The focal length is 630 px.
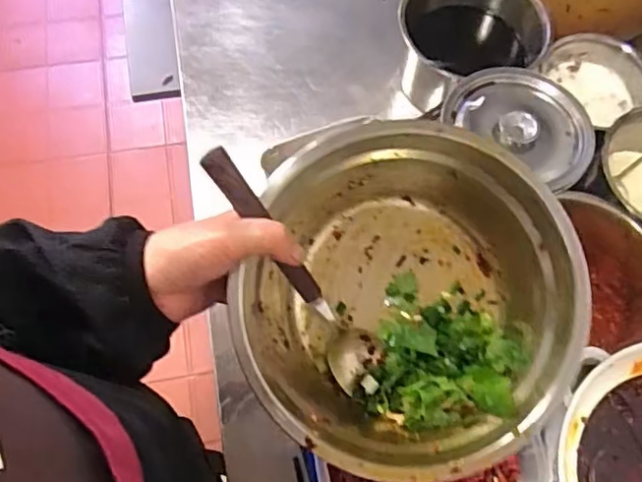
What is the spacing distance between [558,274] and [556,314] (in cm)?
2.5

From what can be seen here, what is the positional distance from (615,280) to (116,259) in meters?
0.449

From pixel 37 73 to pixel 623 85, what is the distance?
156.4 centimetres

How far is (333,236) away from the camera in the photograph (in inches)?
17.99

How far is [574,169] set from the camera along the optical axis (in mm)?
555

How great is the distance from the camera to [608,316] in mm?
565

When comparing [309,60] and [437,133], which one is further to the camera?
[309,60]

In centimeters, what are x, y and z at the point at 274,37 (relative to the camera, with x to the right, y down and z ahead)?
(-5.3, -23.4, 73.0)

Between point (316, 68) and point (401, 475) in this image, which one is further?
point (316, 68)

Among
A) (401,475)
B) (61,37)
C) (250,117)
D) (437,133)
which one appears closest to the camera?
(401,475)

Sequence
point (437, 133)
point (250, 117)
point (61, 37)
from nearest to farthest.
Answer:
point (437, 133)
point (250, 117)
point (61, 37)

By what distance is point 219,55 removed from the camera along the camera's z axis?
0.726 meters

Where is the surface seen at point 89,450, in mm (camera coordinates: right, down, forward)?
(-83, 75, 224)

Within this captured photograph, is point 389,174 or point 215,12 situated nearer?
point 389,174

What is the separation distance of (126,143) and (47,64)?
1.177 ft

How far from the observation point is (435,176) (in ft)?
1.415

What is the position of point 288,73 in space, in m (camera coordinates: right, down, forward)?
(-0.037, -0.189, 0.715)

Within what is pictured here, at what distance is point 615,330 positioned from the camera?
560 millimetres

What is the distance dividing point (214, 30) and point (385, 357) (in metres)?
0.486

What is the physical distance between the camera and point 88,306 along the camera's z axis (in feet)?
1.139

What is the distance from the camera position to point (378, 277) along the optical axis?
450mm

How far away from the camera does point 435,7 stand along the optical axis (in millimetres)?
705

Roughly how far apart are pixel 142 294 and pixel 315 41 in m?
0.472
